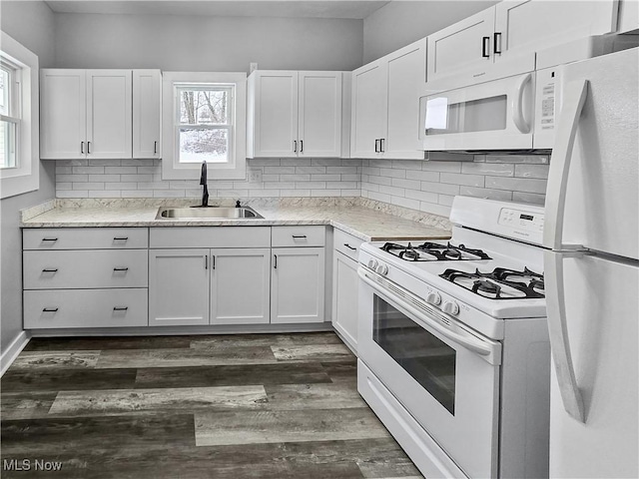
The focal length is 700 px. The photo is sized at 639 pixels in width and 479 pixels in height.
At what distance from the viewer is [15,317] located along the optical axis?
4.51 metres

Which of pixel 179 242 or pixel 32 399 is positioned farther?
pixel 179 242

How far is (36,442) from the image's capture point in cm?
310

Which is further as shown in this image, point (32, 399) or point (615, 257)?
point (32, 399)

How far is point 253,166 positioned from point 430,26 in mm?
2011

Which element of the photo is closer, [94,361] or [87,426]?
[87,426]

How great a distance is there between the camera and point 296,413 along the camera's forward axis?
3496 millimetres

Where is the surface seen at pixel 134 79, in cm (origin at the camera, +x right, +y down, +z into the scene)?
(-141, -122, 528)

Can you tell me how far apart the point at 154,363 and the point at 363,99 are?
232cm

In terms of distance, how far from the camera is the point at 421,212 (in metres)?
4.63

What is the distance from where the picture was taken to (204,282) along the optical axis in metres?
4.91

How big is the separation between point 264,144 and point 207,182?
678mm

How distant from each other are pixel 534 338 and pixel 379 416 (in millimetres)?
1357

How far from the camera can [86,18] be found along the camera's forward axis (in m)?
5.56

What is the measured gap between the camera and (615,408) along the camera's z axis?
145 centimetres

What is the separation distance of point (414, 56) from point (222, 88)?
2226 mm

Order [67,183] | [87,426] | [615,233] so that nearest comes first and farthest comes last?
[615,233] → [87,426] → [67,183]

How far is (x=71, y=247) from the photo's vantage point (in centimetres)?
474

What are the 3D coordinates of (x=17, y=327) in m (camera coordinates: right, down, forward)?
(-1.98, 0.58, 4.57)

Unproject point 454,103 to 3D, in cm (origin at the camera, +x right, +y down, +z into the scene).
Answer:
(61, -61, 313)

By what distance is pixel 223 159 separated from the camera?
581cm

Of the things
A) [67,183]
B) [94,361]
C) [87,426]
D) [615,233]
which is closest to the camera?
[615,233]

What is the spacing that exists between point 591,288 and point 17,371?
358cm
